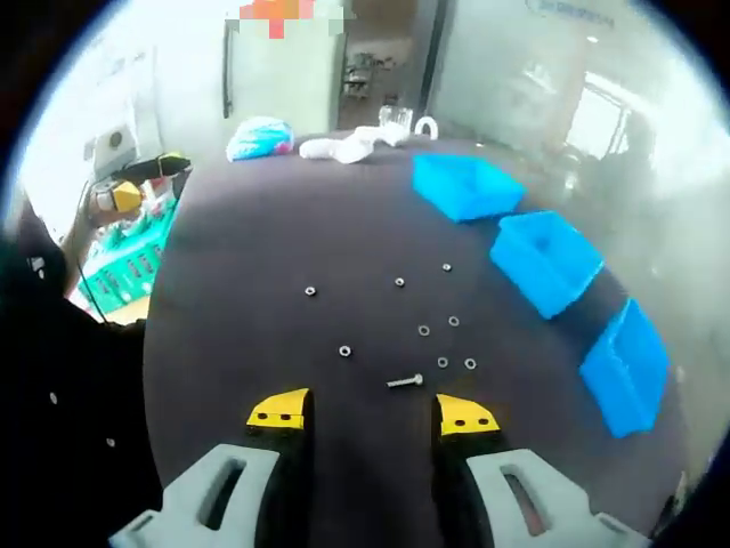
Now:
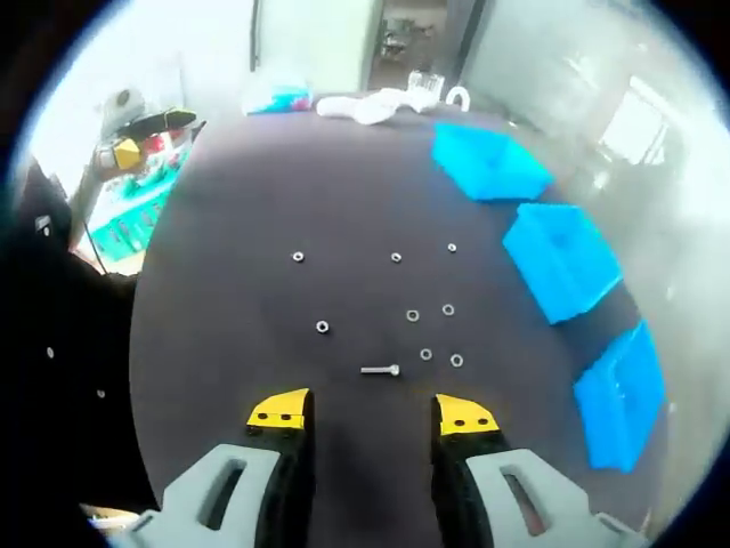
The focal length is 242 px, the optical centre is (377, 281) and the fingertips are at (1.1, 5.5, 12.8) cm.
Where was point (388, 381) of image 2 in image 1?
[411, 391]
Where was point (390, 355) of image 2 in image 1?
[410, 368]
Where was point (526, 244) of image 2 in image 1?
[511, 253]
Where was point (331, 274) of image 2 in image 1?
[342, 303]
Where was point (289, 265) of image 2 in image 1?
[301, 299]
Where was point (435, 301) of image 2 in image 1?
[441, 316]
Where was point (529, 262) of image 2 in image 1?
[517, 268]
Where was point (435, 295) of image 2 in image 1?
[439, 309]
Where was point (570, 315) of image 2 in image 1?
[562, 308]
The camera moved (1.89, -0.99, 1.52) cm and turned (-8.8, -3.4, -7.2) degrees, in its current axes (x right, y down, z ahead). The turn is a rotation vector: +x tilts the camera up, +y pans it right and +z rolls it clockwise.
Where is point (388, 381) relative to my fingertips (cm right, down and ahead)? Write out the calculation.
Match in image 1: (411, 391)
Lens distortion: too large to triangulate
Estimated depth ≈ 15.0 cm
Right of the camera ≈ 0.7 cm
Down from the camera ≈ 6.6 cm
Offset = (right, down, depth) − fingertips = (0.7, 6.6, 15.0) − (1.1, 5.5, 12.8) = (-0.4, 1.1, 2.2) cm
Between the fingers? no
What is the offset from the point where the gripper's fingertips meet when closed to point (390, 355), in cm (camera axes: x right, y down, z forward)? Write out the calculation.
Match in image 1: (410, 368)
Lens distortion: too large to triangulate
Estimated depth ≈ 16.0 cm
Right of the camera ≈ 0.8 cm
Down from the camera ≈ 5.1 cm
Offset = (right, down, depth) − fingertips = (0.8, 5.1, 16.0) − (1.1, 5.5, 12.8) = (-0.3, -0.4, 3.2) cm
Between the fingers? no
